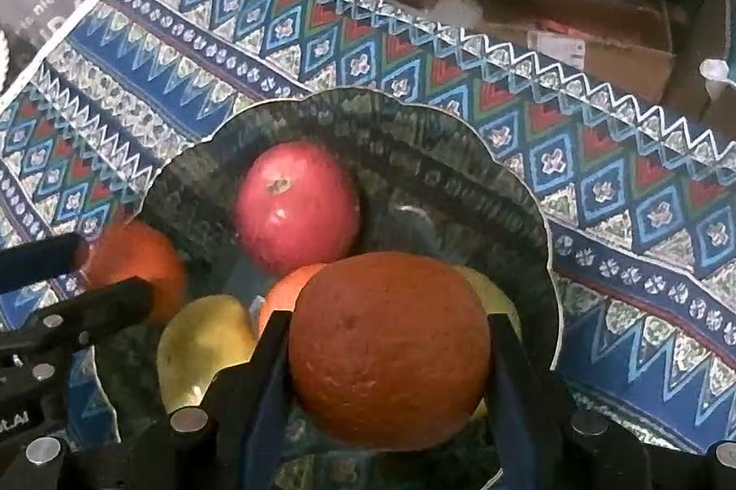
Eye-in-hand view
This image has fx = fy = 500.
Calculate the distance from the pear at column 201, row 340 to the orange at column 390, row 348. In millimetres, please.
The distance is about 160mm.
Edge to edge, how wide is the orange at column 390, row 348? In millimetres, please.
Something like 41mm.
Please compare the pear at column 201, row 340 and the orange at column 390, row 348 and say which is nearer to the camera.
Pretty sure it's the orange.
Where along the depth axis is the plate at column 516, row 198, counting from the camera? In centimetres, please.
22.9cm or so.
